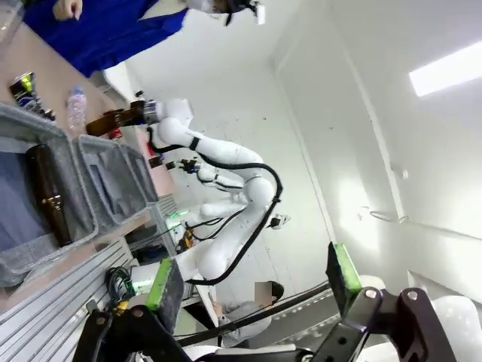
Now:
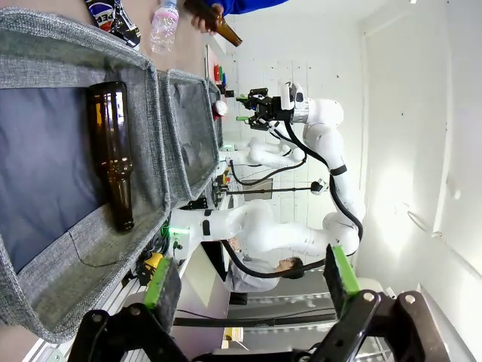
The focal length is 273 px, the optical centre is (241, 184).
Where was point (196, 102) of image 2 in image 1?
[117, 163]
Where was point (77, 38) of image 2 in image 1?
[13, 115]
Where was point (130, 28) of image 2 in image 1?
[46, 111]
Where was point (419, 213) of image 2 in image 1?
[380, 208]
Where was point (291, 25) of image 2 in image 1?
[209, 85]
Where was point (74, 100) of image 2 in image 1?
[18, 161]
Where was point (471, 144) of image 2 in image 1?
[398, 123]
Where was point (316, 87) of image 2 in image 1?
[248, 135]
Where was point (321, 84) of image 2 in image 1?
[253, 130]
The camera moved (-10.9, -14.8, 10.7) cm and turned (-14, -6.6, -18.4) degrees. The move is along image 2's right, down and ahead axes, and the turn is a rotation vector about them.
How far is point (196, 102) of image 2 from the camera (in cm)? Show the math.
Same point in image 1: (117, 163)
Lens distortion: too large to triangulate
Estimated depth ≈ 65.8 cm
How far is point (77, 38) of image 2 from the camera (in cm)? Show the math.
Same point in image 1: (13, 115)
Lens distortion: too large to triangulate
Estimated depth ≈ 17.3 cm
